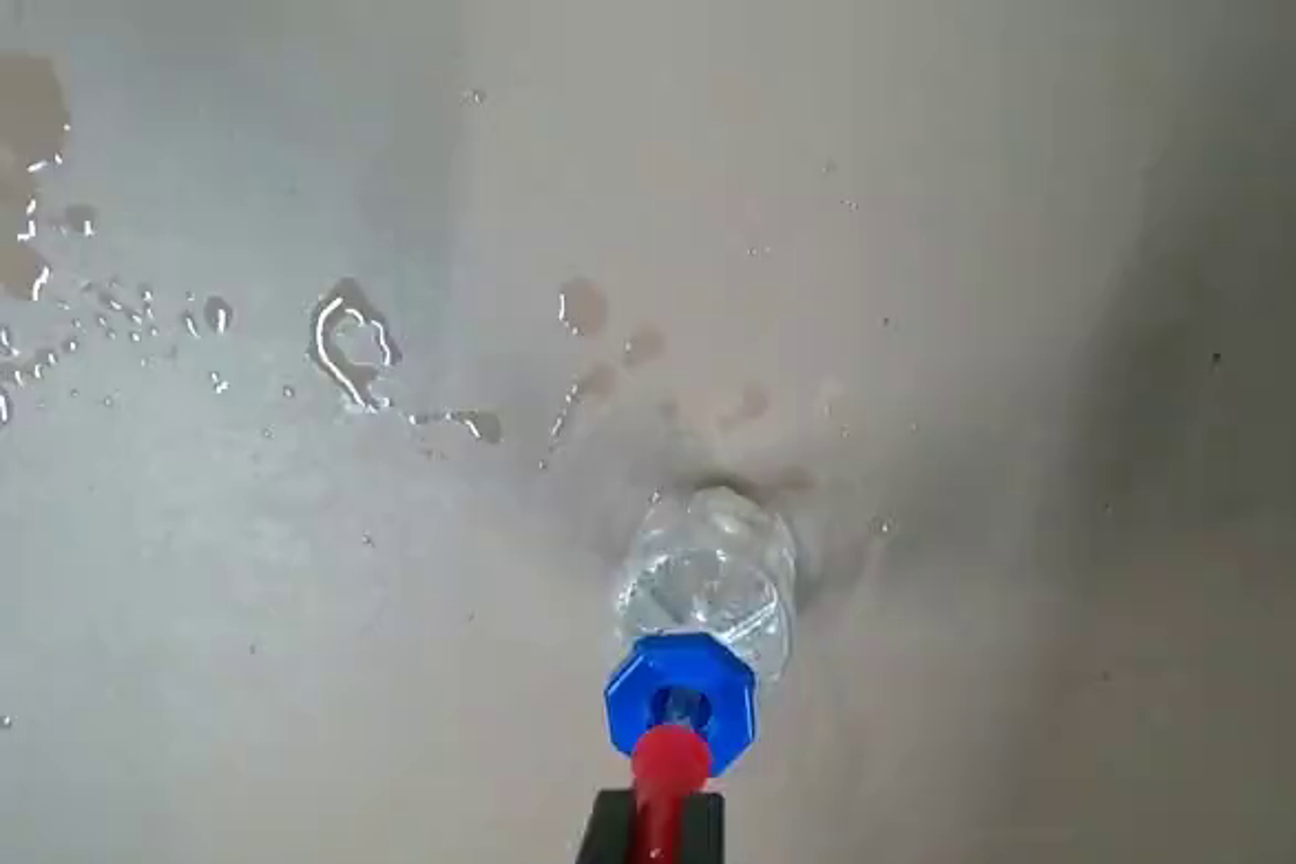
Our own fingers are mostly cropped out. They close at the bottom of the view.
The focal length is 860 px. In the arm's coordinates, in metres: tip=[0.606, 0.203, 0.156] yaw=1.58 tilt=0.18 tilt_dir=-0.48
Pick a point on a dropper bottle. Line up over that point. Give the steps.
Dropper bottle: pixel (697, 608)
Spot straight below the gripper: (687, 732)
Gap right in the image ≈ -0.002 m
Gap up in the image ≈ 0.010 m
Image right, in the arm's axes = (cos(yaw), sin(yaw)) = (cos(1.58), sin(1.58)) = (-0.009, 1.000)
Image up, in the arm's axes = (-sin(yaw), cos(yaw)) = (-1.000, -0.009)
Move = gap right × image right + gap up × image up = -0.002 × (-0.009, 1.000) + 0.010 × (-1.000, -0.009) = (-0.010, -0.002) m
New position = tip + move = (0.606, 0.203) + (-0.010, -0.002) = (0.596, 0.201) m
Length of the move = √((-0.010)² + (-0.002)²) = 0.010 m
Already lined up (within 0.02 m)? 0.010 < 0.02, so yes
